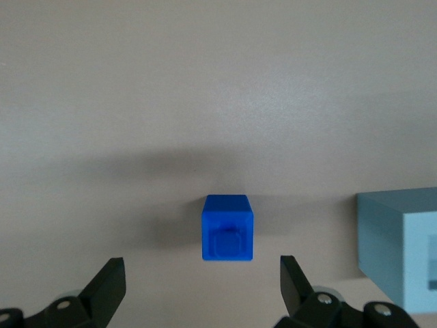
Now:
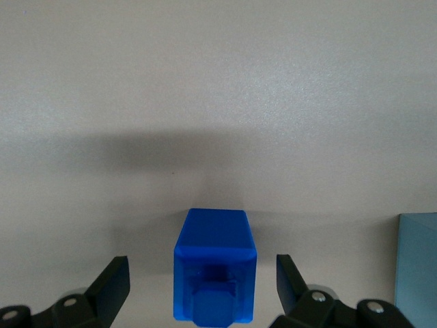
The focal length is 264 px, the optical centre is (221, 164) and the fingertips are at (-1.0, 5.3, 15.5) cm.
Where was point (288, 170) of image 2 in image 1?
[275, 165]
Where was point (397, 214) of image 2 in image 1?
[355, 193]
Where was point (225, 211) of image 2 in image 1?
[232, 195]
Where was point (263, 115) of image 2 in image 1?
[256, 127]
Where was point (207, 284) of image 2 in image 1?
[223, 231]
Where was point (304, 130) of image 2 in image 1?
[285, 137]
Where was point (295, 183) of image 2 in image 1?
[280, 174]
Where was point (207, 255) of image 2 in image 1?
[222, 216]
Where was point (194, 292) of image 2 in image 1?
[215, 234]
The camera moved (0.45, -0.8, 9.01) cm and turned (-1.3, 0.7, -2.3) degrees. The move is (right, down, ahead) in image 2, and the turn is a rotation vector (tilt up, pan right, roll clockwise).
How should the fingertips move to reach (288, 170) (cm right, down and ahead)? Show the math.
Same point in image 1: (275, 165)
Lens distortion: small
Without the rotation = (275, 165) rotated by (1.3, -0.7, 2.3) degrees = (272, 161)
Disparity in x = 272 - 288 = -16 px
Pixels from centre = 272 - 221 = 51 px
Depth = (focal length × move right - pixels from centre × move ahead) / disparity = (264 × 0.45 - 51 × 9.01) / (-16) = (118.8 - 459.51) / (-16) = -340.71 / (-16) = 21.3 cm
Right of the camera = (x - centre x) × depth / focal length = (288 - 221) × 21.3 / 264 = 5.4 cm
Down from the camera = (y - centre y) × depth / focal length = (170 - 164) × 21.3 / 264 = 0.5 cm
From the fingertips = (right, down, depth) - fingertips = (5.4, 0.5, 21.3) - (-1.0, 5.3, 15.5) = (6.4, -4.8, 5.8) cm
Between the fingers? no
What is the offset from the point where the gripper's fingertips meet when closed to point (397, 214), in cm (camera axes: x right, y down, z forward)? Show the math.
Same point in image 1: (355, 193)
Lens distortion: small
Without the rotation = (355, 193) rotated by (1.3, -0.7, 2.3) degrees = (350, 192)
Disparity in x = 350 - 397 = -47 px
Pixels from centre = 350 - 221 = 129 px
Depth = (focal length × move right - pixels from centre × move ahead) / disparity = (264 × 0.45 - 129 × 9.01) / (-47) = (118.8 - 1162.29) / (-47) = -1043.49 / (-47) = 22.2 cm
Right of the camera ≈ 15.0 cm
Down from the camera ≈ 4.2 cm
From the fingertips = (right, down, depth) - fingertips = (15.0, 4.2, 22.2) - (-1.0, 5.3, 15.5) = (16.0, -1.1, 6.7) cm
Between the fingers? no
